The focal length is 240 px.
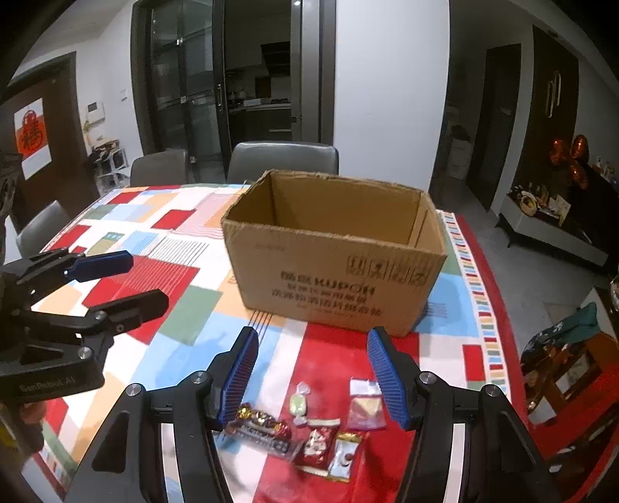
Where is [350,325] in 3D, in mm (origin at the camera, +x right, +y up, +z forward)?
(48, -76, 299)

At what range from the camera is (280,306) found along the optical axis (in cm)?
30.6

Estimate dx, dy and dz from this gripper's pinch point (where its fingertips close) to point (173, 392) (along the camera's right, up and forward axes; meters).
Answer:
(-0.050, -0.008, -0.064)

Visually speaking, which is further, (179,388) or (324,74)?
(324,74)

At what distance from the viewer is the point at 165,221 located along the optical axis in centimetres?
53.1

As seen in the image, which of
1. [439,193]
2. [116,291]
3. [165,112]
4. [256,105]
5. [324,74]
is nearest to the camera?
[116,291]

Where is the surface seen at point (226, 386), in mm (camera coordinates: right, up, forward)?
(-31, -43, 75)

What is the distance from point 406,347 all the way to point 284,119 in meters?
3.374

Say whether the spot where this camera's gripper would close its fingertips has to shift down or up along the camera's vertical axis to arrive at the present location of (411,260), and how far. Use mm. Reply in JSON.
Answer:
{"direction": "up", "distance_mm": 43}

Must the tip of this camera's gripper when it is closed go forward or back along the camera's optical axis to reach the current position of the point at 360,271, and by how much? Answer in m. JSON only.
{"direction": "forward", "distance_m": 0.099}

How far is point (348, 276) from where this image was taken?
23.7 centimetres

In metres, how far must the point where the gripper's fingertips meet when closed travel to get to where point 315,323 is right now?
0.194

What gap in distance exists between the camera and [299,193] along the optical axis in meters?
0.345

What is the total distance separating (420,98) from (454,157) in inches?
90.52

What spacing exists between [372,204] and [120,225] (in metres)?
0.696

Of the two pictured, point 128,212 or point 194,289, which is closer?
point 194,289

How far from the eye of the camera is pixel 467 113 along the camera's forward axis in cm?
224.2

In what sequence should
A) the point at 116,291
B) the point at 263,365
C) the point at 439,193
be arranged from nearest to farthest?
the point at 263,365 < the point at 116,291 < the point at 439,193

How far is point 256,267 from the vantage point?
264mm

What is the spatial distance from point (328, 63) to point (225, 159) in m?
0.968

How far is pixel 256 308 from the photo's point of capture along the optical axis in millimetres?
327

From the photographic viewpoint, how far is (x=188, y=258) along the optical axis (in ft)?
1.371

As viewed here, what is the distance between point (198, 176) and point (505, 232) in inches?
114.75

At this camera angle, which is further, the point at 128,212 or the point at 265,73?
the point at 265,73

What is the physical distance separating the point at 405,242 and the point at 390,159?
1054 millimetres

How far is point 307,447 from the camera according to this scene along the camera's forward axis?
18.6 cm

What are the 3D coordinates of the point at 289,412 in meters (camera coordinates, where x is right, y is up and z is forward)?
(-0.026, -0.161, 0.228)
